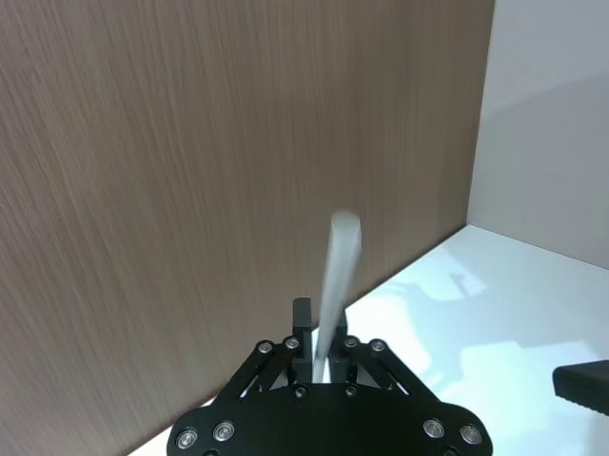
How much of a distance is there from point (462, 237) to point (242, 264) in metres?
0.44

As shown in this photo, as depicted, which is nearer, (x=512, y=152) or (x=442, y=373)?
(x=442, y=373)

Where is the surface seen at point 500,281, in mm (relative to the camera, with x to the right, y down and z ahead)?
(286, 75, 539)

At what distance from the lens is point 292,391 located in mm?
122

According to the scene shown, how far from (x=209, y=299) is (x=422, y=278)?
33.2 cm

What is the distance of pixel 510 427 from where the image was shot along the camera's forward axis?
344 millimetres

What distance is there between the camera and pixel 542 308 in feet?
1.59

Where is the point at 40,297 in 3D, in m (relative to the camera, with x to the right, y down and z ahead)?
(-0.183, 0.047, 0.258)

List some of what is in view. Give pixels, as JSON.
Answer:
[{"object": "straw", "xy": [338, 275]}]

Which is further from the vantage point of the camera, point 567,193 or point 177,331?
point 567,193

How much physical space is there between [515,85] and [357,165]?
29.0cm

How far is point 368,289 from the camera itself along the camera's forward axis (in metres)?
0.54

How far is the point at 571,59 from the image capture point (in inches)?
18.47

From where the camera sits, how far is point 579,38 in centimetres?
45.5

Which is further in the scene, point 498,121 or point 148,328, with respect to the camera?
point 498,121

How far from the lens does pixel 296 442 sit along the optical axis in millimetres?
106

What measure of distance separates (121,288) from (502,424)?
36.2 cm

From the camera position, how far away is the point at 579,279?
533mm
